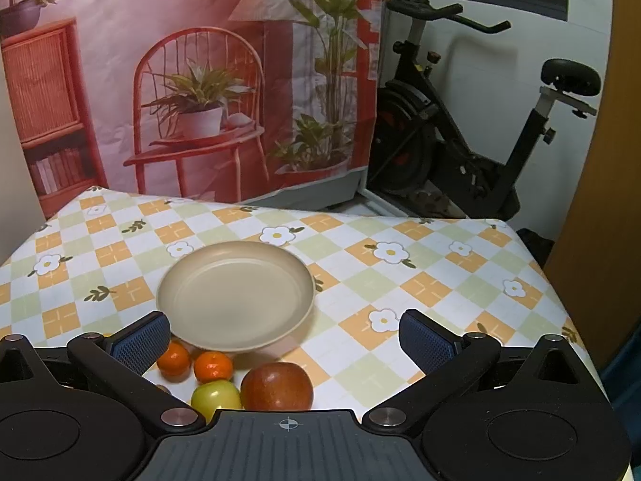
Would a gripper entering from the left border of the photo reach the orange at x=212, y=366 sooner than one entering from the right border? yes
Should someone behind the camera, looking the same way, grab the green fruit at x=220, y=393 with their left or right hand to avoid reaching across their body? left
